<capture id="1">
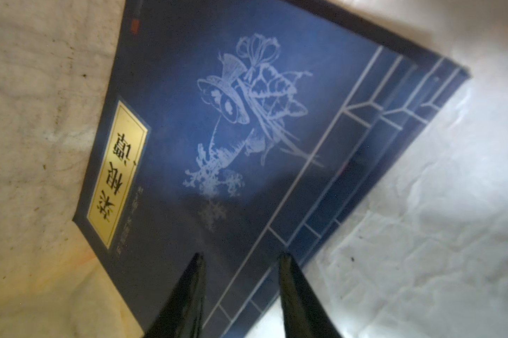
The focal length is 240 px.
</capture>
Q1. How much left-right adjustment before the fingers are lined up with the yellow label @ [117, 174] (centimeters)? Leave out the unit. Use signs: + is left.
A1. 8.6

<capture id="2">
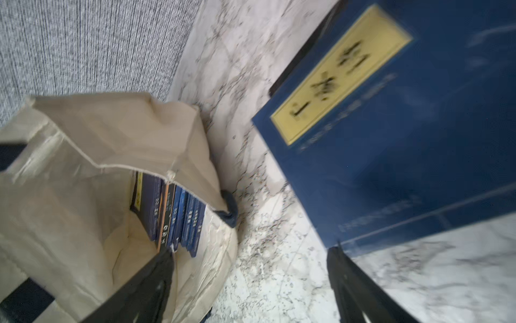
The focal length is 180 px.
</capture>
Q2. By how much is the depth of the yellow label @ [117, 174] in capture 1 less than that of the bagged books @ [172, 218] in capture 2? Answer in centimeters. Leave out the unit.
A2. 17.2

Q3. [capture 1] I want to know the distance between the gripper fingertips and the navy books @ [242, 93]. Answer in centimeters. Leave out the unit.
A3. 6.9

